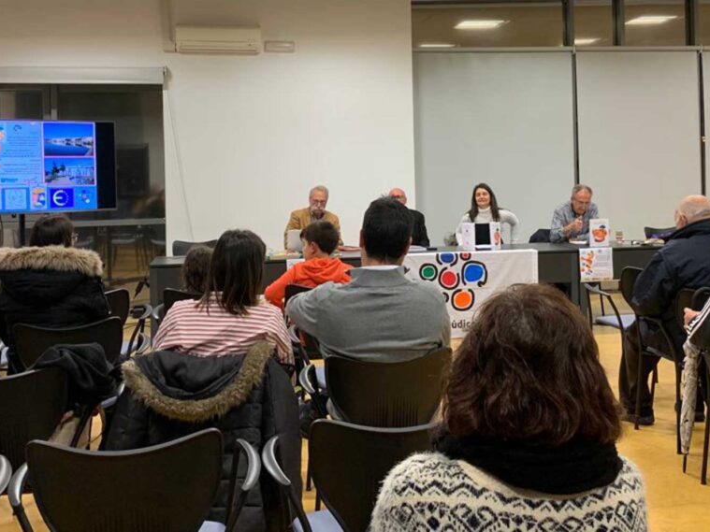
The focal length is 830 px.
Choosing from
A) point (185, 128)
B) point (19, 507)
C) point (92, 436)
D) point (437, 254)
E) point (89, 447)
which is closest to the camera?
point (19, 507)

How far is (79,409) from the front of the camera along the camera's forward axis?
2.76m

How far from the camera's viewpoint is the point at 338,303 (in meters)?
2.83

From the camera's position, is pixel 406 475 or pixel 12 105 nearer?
pixel 406 475

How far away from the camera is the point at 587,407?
3.80 feet

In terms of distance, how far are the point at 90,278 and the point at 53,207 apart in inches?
125

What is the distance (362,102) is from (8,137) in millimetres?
3360

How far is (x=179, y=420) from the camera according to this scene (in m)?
2.24

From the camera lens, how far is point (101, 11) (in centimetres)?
818

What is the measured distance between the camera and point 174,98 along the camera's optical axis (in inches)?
322

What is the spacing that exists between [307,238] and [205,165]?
429cm

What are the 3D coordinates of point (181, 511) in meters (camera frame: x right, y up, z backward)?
(-0.39, -0.55, -1.87)

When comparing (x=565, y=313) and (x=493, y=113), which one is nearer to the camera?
(x=565, y=313)

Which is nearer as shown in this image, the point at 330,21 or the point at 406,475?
the point at 406,475

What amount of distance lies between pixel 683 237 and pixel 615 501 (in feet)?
9.83

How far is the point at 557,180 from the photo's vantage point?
28.9ft

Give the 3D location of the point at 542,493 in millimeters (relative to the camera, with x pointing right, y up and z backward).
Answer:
(259, -315, -1147)

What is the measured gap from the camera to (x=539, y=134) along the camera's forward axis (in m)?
8.72

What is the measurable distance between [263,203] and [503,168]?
8.31 feet

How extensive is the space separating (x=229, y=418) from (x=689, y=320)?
6.81 feet

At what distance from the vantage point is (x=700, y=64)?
885 centimetres

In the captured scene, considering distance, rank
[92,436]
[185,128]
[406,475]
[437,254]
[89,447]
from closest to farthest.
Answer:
[406,475] → [89,447] → [92,436] → [437,254] → [185,128]

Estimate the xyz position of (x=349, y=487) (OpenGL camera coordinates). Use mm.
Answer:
(-13, -521, -1963)
